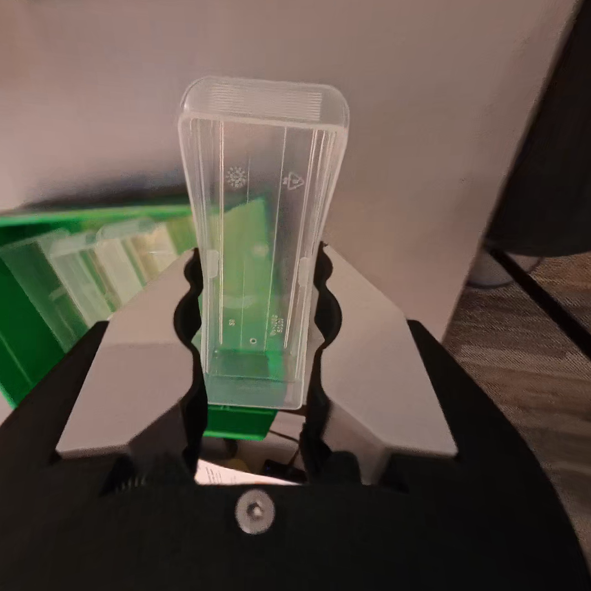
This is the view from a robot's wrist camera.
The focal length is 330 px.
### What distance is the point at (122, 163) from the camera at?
It's roughly 280 millimetres from the lens.

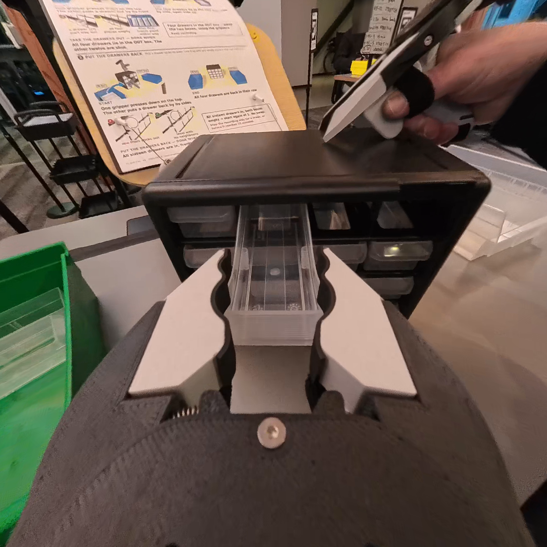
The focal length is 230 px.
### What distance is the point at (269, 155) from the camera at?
It's roughly 213 millimetres from the lens.

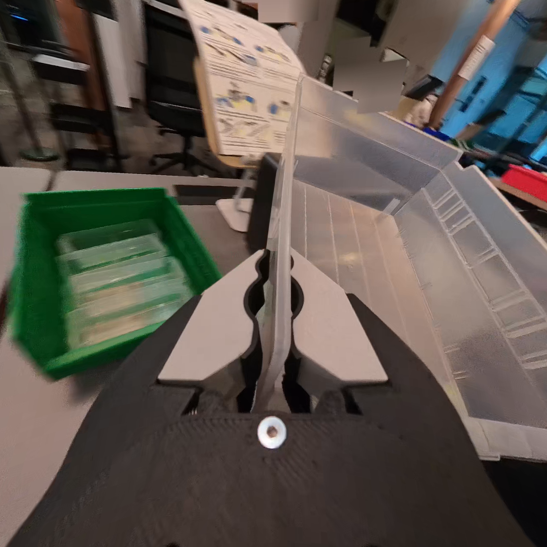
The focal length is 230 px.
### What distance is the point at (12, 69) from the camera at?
It's roughly 3006 millimetres from the lens.

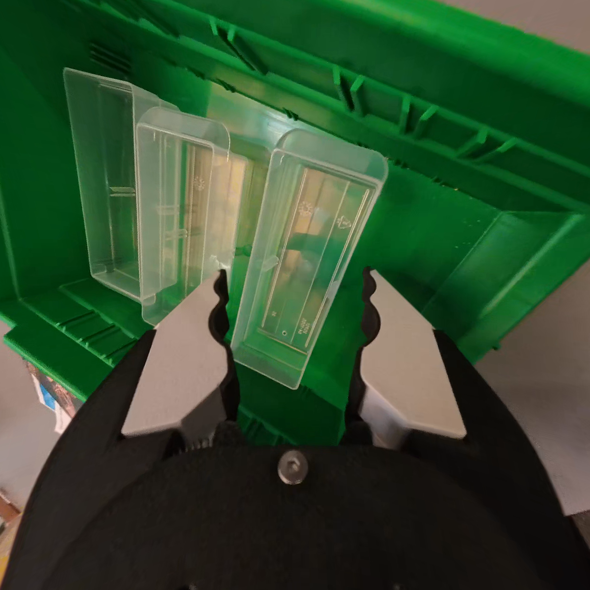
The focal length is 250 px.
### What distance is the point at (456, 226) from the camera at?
It's roughly 141 millimetres from the lens.

